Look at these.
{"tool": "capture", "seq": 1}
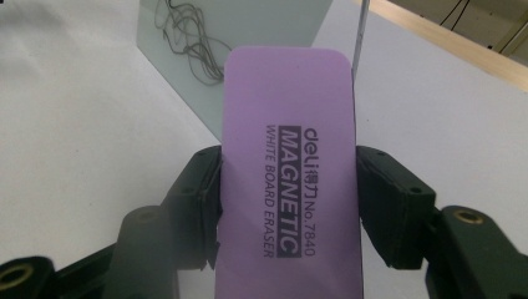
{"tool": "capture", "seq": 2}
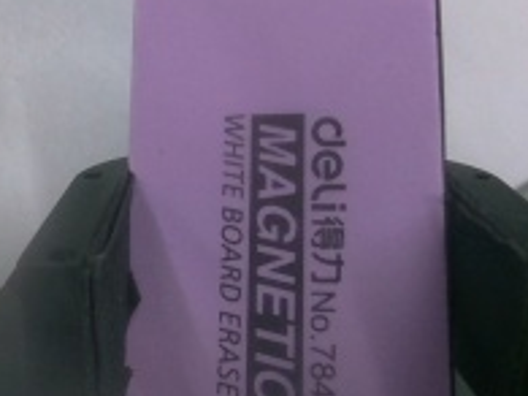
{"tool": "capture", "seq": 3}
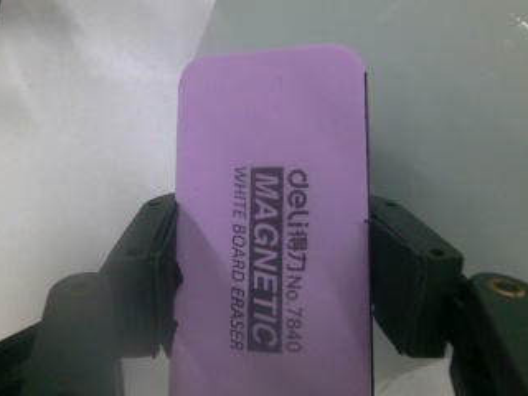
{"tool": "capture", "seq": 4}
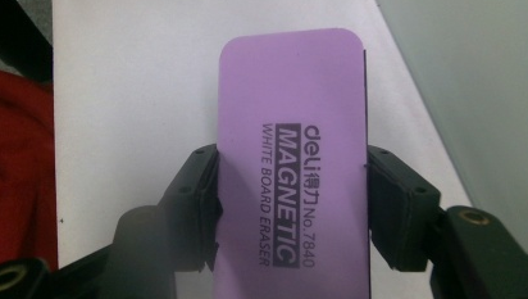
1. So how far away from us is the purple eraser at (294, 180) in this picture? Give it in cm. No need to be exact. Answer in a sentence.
The depth is 8 centimetres.
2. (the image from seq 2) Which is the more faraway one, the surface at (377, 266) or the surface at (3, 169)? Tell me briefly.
The surface at (3, 169), by depth.
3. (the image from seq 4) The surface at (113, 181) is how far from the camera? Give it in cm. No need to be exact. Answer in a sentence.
The camera is 14 centimetres from the surface at (113, 181).
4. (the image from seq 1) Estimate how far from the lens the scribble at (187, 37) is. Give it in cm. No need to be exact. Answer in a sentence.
It's 23 centimetres away.
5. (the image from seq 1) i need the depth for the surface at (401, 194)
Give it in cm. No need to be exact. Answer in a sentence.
The depth is 7 centimetres.
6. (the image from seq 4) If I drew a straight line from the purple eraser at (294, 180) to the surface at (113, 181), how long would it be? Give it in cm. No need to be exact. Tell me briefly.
roughly 10 centimetres
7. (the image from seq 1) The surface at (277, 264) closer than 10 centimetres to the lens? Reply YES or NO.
YES
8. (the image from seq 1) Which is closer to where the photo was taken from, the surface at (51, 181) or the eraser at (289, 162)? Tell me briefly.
the eraser at (289, 162)
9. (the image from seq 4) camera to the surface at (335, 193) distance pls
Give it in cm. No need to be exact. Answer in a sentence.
It's roughly 8 centimetres from the lens.
